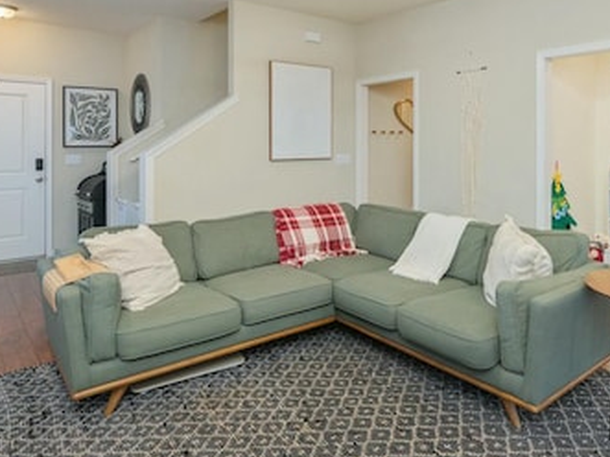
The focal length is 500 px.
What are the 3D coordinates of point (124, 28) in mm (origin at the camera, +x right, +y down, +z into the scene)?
(-2069, -2383, 6033)

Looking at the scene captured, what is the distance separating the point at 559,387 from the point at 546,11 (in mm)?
2780

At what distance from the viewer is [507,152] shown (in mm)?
3904

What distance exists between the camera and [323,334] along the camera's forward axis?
3.55 metres

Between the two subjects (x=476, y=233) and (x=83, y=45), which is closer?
(x=476, y=233)

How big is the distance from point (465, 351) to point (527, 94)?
234cm

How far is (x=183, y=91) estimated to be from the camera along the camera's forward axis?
5.73 meters

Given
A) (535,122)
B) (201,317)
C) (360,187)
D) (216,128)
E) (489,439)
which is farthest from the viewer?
(360,187)

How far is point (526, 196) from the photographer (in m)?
3.81

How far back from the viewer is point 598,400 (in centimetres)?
242

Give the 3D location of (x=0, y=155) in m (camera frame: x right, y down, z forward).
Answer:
(-3.25, -0.85, 6.02)

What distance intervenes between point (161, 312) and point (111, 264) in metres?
0.43

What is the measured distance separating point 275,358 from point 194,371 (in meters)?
0.46

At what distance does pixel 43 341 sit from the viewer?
3815 millimetres

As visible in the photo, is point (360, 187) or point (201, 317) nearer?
point (201, 317)

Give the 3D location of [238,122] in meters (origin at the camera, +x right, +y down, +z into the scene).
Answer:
(-0.60, -1.03, 4.82)

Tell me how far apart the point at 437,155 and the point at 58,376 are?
3.33 meters

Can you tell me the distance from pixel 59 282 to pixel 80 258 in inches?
13.5

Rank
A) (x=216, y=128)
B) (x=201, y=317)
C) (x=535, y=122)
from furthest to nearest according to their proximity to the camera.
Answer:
1. (x=216, y=128)
2. (x=535, y=122)
3. (x=201, y=317)

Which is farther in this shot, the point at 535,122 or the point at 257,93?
the point at 257,93

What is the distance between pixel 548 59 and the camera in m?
3.53

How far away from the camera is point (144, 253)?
3.19m

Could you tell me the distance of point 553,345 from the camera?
2180mm
